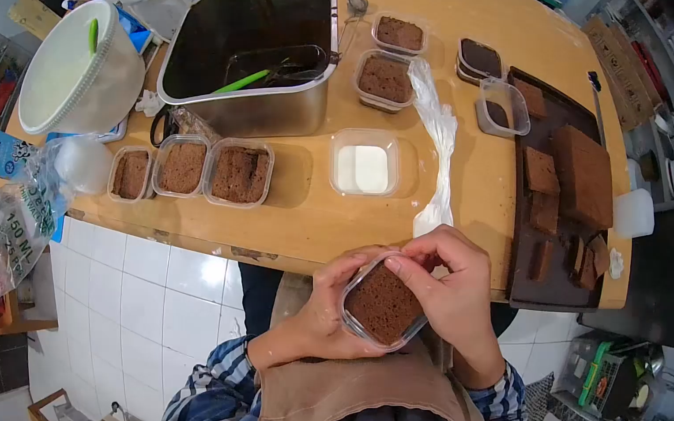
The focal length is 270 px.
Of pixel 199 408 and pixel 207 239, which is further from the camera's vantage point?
pixel 207 239

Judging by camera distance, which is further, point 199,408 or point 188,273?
point 188,273

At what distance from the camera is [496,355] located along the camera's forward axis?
20.7cm

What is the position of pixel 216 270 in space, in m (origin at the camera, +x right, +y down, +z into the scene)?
(-0.502, 0.249, 1.038)

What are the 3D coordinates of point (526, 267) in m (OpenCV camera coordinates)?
(0.254, 0.069, 0.290)

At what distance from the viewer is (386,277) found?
233 mm

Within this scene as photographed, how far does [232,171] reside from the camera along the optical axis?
28.7 cm

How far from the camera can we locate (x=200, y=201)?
321 millimetres

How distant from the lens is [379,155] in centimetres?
32.2

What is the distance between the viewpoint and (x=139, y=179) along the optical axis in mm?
281

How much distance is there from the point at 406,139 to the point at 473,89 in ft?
0.492

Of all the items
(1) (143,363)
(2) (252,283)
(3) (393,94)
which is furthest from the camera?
(1) (143,363)

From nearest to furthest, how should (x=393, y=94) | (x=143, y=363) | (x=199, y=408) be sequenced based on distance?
(x=199, y=408), (x=393, y=94), (x=143, y=363)

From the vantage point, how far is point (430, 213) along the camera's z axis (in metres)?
0.271

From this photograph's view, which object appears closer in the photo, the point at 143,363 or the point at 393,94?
the point at 393,94

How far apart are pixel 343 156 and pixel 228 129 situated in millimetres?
155

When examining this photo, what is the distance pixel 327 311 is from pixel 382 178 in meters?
0.174

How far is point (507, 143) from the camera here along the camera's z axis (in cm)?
33.3

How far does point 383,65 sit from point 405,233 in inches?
8.32

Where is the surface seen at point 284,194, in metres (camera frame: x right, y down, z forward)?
(-0.063, -0.019, 0.323)

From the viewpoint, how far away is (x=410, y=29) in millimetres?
315

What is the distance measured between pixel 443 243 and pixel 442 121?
152mm

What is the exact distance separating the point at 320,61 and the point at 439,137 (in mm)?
191
